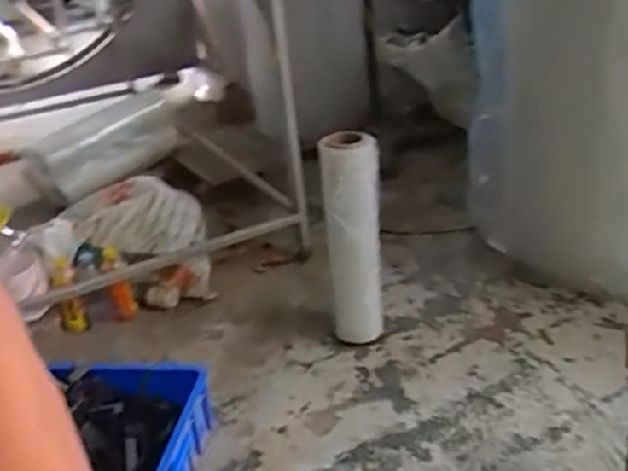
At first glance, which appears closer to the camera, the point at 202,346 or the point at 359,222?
the point at 359,222

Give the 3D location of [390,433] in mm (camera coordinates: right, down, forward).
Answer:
(156, 405, 1392)

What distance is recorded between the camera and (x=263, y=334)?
173.9 centimetres

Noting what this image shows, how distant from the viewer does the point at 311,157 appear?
226.6 centimetres

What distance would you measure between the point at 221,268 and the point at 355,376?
0.629 meters

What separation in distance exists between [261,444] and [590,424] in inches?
26.17

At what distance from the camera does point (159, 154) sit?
8.713ft

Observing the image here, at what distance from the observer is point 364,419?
142.9cm

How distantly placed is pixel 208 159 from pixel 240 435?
123.4 cm

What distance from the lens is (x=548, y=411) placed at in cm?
138.5

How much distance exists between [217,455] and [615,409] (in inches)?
31.84

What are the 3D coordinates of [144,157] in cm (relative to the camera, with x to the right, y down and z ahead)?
(-65.1, -30.1, 267.1)

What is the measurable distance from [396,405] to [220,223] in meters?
1.141

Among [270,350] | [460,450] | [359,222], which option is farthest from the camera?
[270,350]

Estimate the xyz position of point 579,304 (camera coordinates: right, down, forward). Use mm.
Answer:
(658, 170, 1655)

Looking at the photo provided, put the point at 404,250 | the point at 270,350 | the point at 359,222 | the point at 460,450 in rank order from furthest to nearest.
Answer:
the point at 404,250 → the point at 270,350 → the point at 359,222 → the point at 460,450

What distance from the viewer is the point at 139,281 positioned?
6.098 ft

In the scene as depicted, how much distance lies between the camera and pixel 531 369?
149.0 cm

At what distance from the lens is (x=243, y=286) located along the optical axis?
1968 millimetres

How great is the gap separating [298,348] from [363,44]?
1.333 metres

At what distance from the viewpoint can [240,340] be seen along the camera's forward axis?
175.7 centimetres

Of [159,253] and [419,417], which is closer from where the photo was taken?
[419,417]

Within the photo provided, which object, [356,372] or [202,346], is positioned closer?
[356,372]
